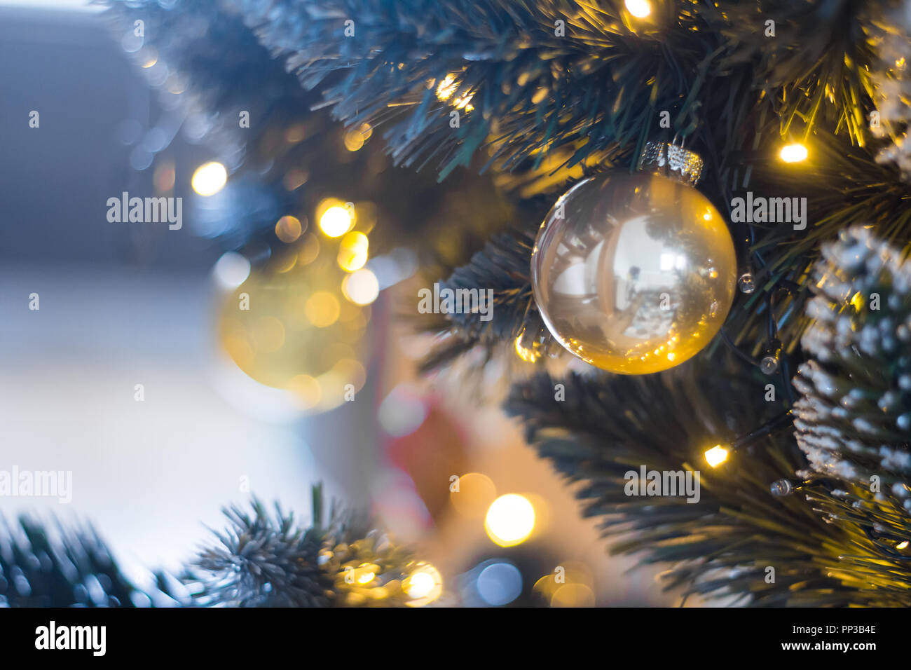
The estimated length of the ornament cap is 19 mm.
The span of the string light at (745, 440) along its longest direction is 31 mm.
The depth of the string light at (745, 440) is 213 mm.
